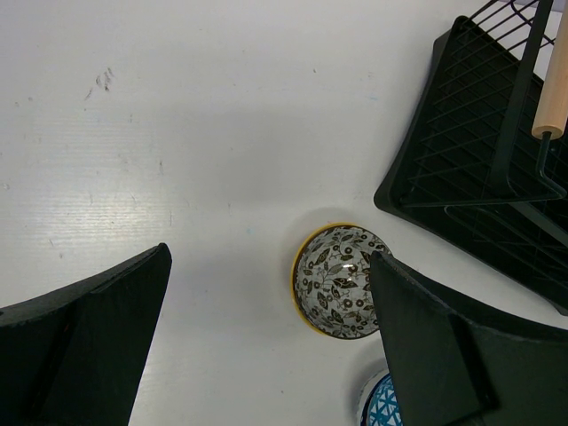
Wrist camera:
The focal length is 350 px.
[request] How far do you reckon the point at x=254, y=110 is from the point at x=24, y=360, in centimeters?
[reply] 37.9
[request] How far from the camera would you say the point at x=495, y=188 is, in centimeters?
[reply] 28.3
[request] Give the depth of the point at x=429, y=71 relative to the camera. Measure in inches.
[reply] 19.8
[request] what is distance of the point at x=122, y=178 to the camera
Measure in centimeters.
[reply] 36.3
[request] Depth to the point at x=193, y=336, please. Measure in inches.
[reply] 14.7
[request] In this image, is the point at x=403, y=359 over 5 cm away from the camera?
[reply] yes
